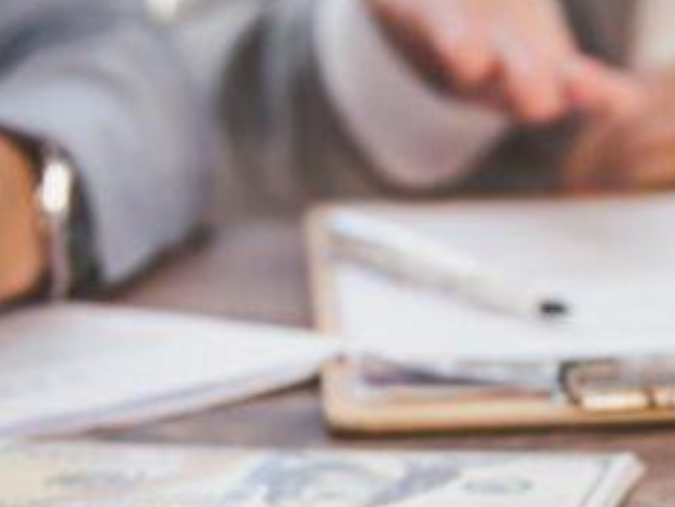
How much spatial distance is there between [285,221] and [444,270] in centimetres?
34

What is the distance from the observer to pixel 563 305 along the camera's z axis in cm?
80

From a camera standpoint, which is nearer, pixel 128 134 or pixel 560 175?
pixel 128 134

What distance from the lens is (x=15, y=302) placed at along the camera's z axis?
91 cm

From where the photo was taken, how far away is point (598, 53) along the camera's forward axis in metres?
1.47

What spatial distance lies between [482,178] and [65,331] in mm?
656

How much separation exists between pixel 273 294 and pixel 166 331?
0.12 metres

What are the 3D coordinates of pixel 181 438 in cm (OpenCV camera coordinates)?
(-5, 6, 69)

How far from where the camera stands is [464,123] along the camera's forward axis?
134 centimetres

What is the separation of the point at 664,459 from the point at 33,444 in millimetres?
212

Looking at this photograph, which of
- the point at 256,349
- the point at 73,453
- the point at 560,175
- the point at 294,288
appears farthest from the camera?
the point at 560,175

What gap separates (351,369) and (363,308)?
0.31 feet

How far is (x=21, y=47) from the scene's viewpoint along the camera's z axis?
1.23m

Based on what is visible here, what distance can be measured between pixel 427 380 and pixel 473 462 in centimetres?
9

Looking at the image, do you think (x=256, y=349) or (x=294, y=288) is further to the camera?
(x=294, y=288)

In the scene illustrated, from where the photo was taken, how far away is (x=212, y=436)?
69cm

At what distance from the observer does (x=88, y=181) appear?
94 centimetres

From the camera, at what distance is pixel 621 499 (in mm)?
584

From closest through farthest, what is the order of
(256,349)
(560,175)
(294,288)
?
1. (256,349)
2. (294,288)
3. (560,175)

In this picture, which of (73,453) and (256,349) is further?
(256,349)

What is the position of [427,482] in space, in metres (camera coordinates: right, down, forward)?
(0.03, 0.07, 0.60)

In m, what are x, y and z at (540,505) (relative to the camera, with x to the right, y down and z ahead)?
(0.06, 0.07, 0.57)

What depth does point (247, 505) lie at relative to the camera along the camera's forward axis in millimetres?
592
